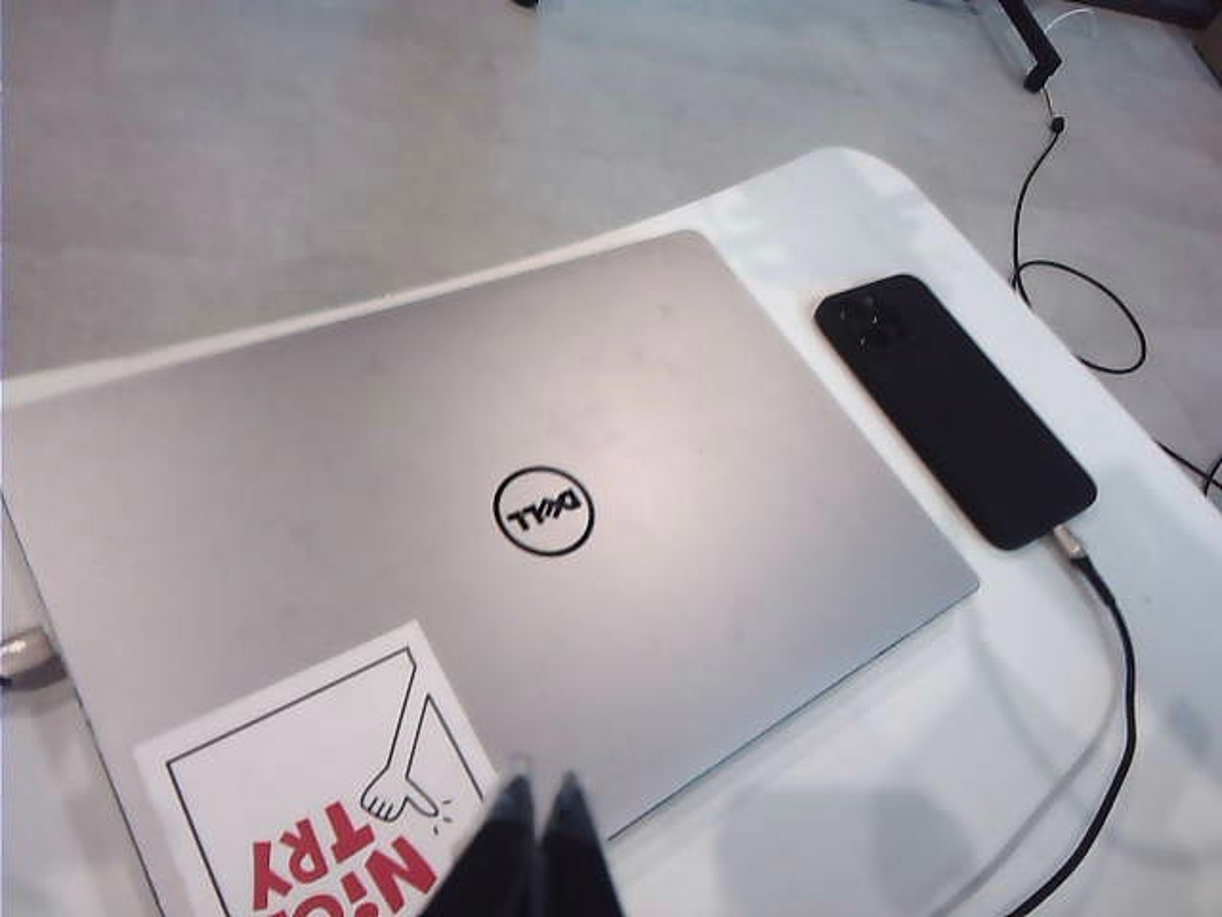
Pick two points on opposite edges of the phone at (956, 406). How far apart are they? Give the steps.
True span ≈ 15.9 cm
Endpoints: (861, 287), (1052, 526)
Span in pixels = √((1052 − 861)² + (526 − 287)²) = 306 px
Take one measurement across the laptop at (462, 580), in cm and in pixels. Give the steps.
True span ≈ 32.4 cm
Endpoints: (74, 682), (887, 469)
Span in pixels = √((887 − 74)² + (682 − 469)²) = 840 px
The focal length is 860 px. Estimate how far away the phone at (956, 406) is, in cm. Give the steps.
Depth = focal length × true span ÷ span in pixels = 860 × 15.9 ÷ 306 = 44.7 cm
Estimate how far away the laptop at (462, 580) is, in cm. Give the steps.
Depth = focal length × true span ÷ span in pixels = 860 × 32.4 ÷ 840 = 33.2 cm
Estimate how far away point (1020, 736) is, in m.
0.365
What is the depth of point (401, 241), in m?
1.328
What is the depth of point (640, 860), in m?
0.292
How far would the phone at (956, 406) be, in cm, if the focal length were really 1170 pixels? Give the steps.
Depth = focal length × true span ÷ span in pixels = 1170 × 15.9 ÷ 306 = 60.8 cm
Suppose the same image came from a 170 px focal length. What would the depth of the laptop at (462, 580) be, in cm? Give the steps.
Depth = focal length × true span ÷ span in pixels = 170 × 32.4 ÷ 840 = 6.6 cm
